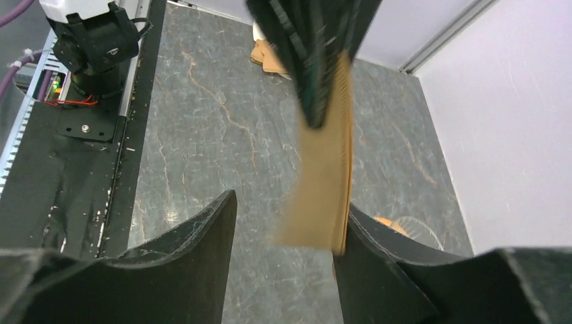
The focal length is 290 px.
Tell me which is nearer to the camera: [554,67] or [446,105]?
[554,67]

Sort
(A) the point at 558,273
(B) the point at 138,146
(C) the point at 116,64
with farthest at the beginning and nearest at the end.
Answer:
(B) the point at 138,146 → (C) the point at 116,64 → (A) the point at 558,273

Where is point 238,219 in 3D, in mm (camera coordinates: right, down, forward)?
(-74, 91, 465)

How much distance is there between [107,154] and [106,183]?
4.5 centimetres

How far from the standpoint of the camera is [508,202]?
0.613 meters

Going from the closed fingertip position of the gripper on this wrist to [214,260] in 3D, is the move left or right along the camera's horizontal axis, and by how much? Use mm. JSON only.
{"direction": "left", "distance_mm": 23}

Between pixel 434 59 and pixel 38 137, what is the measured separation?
91.7 cm

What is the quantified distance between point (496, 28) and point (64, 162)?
90.3 centimetres

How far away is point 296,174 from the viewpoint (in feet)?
1.787

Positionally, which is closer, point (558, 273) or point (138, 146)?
point (558, 273)

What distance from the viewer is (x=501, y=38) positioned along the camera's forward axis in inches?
26.17

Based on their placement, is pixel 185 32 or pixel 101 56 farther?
pixel 185 32

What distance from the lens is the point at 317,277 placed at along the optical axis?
0.481 metres

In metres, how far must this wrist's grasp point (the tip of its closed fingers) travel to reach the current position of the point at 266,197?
0.356

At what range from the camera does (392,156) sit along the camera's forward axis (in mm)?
675

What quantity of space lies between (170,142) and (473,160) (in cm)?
67.5

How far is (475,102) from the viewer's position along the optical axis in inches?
27.66

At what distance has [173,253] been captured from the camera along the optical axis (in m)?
0.073

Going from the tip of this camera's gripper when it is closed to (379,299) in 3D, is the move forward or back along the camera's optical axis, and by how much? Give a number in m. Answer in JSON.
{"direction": "back", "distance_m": 0.079}

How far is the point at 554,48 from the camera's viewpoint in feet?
1.877

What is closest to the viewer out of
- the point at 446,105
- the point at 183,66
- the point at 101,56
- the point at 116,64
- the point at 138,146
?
the point at 101,56

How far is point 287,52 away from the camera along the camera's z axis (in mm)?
147

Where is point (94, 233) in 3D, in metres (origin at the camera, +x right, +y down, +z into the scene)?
(-0.250, 0.092, 0.377)

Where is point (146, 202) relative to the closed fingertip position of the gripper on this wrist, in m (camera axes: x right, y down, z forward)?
(-0.198, 0.040, 0.270)

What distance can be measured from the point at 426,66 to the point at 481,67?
0.173 m

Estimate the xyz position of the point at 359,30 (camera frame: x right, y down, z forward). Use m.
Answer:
(0.032, -0.055, 0.122)

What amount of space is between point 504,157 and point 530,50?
0.757 ft
